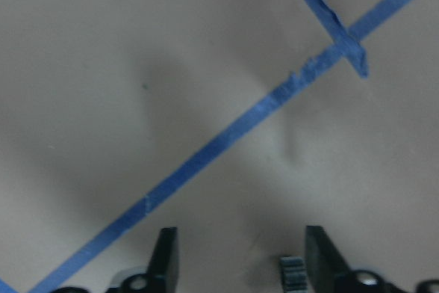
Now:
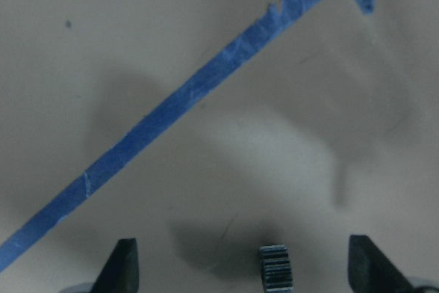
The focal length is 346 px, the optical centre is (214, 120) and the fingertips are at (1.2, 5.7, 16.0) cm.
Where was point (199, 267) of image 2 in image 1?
[231, 275]
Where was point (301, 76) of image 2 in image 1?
[314, 123]
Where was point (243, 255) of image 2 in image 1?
[267, 264]
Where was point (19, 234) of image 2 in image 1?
[90, 244]
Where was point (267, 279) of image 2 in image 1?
[287, 283]
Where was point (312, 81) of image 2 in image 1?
[322, 126]
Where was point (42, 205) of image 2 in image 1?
[110, 221]
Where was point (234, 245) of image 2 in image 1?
[260, 255]
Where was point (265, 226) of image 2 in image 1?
[285, 240]
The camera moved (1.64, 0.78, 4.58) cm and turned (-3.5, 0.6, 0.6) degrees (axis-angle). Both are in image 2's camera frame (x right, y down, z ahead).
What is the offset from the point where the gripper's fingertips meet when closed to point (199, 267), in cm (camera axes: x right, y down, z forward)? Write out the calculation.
In image 1: (231, 275)
Lens distortion: small
With the camera's turn undone = (231, 275) rotated by (3.5, -0.6, -0.6) degrees = (228, 250)
Shift in x = 228 − 199 = 29 px
Pixels from centre = 228 − 214 = 14 px
Depth = (focal length × move right − pixels from centre × move ahead) / shift = (346 × 1.64 − 14 × 4.58) / 29 = (567.44 − 64.12) / 29 = 503.32 / 29 = 17.4 cm
Right of the camera = (x − centre x) × depth / focal length = (199 − 214) × 17.4 / 346 = -0.8 cm
Down from the camera = (y − centre y) × depth / focal length = (267 − 120) × 17.4 / 346 = 7.4 cm
Offset = (right, down, depth) − fingertips = (-0.8, 7.4, 17.4) − (1.2, 5.7, 16.0) = (-2.0, 1.7, 1.4) cm
Would the fingertips close on that exact spot? maybe
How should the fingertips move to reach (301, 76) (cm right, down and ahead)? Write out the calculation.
In image 1: (314, 123)
Lens distortion: small
With the camera's turn undone = (314, 123) rotated by (3.5, -0.6, -0.6) degrees = (310, 101)
Shift in y = 101 − 76 = 25 px
Pixels from centre = 101 − 120 = -19 px
Depth = (focal length × move down − pixels from centre × move ahead) / shift = (346 × 0.78 − (-19) × 4.58) / 25 = (269.88 − (-87.02)) / 25 = 356.9 / 25 = 14.3 cm
Right of the camera = (x − centre x) × depth / focal length = (301 − 214) × 14.3 / 346 = 3.6 cm
Down from the camera = (y − centre y) × depth / focal length = (76 − 120) × 14.3 / 346 = -1.8 cm
Offset = (right, down, depth) − fingertips = (3.6, -1.8, 14.3) − (1.2, 5.7, 16.0) = (2.4, -7.5, -1.7) cm
Would the fingertips close on that exact spot? no
